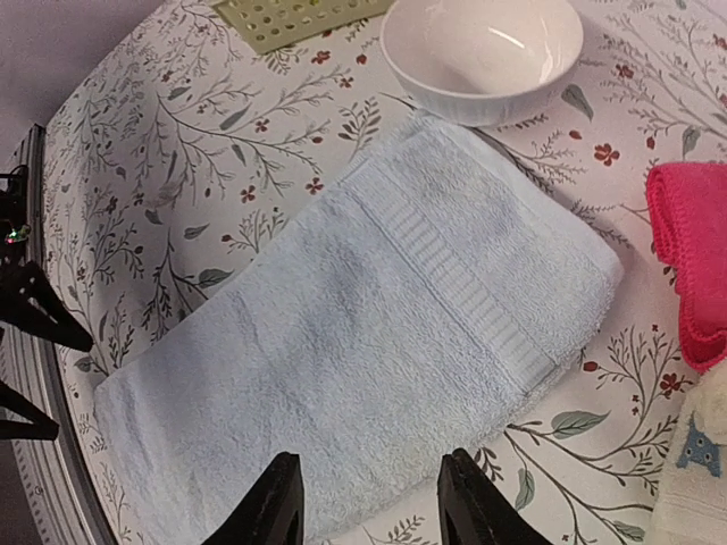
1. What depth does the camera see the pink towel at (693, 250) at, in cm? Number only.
14.2
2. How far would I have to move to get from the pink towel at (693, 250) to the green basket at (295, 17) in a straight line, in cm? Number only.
33.0
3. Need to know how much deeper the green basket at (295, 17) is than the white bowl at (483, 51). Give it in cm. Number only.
5.8
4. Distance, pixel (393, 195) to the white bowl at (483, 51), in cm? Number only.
11.8
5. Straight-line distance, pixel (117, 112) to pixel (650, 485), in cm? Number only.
60.1
